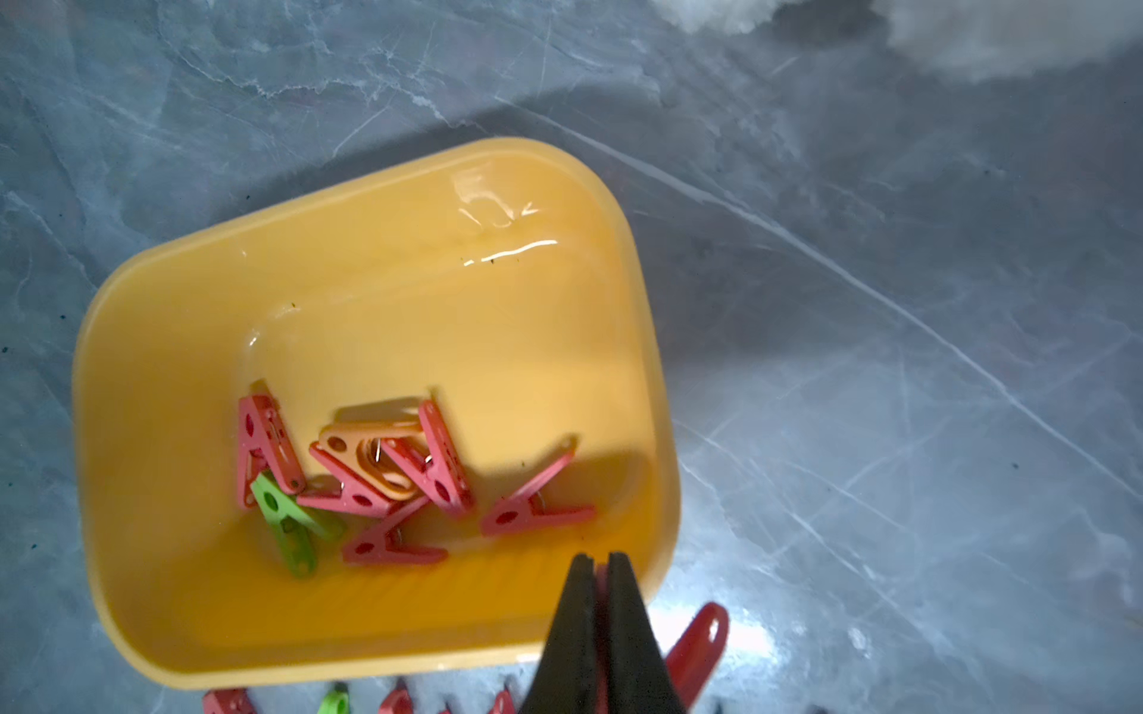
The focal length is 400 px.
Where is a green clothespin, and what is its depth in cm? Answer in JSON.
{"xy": [275, 504], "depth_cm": 21.4}
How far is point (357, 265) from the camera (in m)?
0.204
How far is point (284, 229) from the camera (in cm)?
16.5
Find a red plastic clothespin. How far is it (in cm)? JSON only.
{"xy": [375, 546], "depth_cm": 20.1}
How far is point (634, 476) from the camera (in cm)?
18.8
